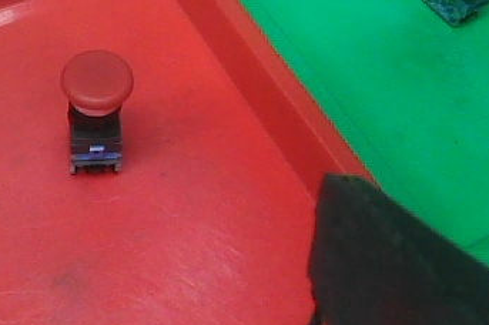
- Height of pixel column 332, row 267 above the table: 0.266 m
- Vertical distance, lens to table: 0.366 m
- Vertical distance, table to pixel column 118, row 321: 0.000 m
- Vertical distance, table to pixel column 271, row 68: 0.027 m
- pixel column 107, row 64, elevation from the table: 0.074 m
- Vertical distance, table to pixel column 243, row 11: 0.026 m
